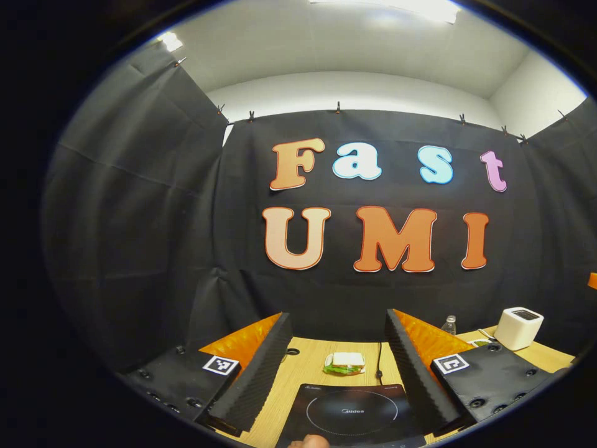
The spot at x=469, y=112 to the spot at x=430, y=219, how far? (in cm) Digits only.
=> 115.0
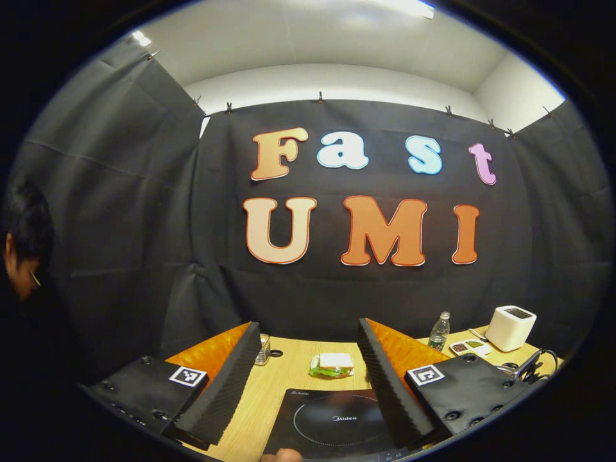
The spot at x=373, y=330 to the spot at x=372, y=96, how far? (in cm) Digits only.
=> 133.8
